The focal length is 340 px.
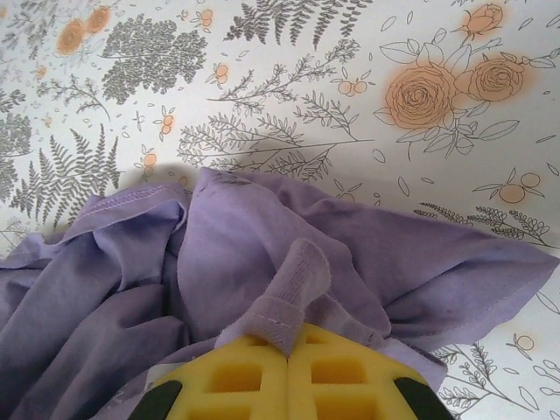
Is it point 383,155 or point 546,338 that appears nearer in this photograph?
point 546,338

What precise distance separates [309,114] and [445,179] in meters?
0.099

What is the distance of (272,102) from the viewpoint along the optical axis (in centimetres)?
25.0

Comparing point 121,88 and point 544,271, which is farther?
point 121,88

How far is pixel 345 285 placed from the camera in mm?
169

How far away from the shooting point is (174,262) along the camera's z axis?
0.780 ft

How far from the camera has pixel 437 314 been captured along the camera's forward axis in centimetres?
17.2

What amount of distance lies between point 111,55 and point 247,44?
15.5cm

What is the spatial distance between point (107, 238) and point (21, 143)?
0.232m

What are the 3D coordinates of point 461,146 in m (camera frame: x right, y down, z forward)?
(0.103, -0.036, 0.195)

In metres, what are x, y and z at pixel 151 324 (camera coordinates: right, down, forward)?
(-0.079, 0.069, 0.204)

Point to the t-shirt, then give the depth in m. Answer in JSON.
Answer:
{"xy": [294, 293], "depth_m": 0.089}

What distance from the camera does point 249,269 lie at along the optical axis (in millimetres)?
189

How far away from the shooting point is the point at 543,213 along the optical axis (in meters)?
0.175

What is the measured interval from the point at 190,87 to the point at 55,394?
0.780ft

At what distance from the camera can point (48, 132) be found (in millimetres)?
351

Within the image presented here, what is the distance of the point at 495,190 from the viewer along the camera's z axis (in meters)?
0.185

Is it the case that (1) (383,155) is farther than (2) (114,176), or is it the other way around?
(2) (114,176)
